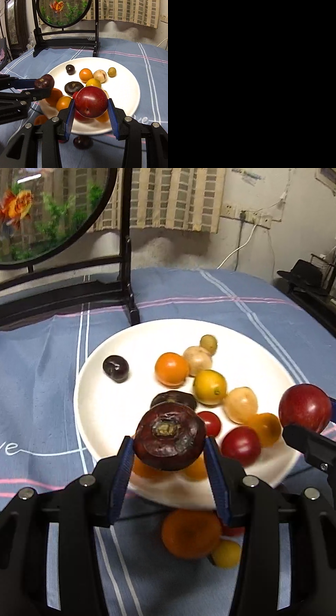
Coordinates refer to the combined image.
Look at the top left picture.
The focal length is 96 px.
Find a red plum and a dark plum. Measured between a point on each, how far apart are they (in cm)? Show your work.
Red plum: at (91, 103), depth ≈ 10.1 cm
Dark plum: at (81, 142), depth ≈ 13.3 cm
Offset in the image plane ≈ 8.4 cm
Depth offset = 13.3 − 10.1 = 3.2 cm
Straight-line distance = √(offset in the image plane² + depth offset²) = √(8.4² + 3.2²) = 9.0 cm
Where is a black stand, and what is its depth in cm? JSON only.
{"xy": [65, 2], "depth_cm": 31.9}
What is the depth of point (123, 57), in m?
0.37
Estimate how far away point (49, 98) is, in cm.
19.0
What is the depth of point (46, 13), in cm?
36.3
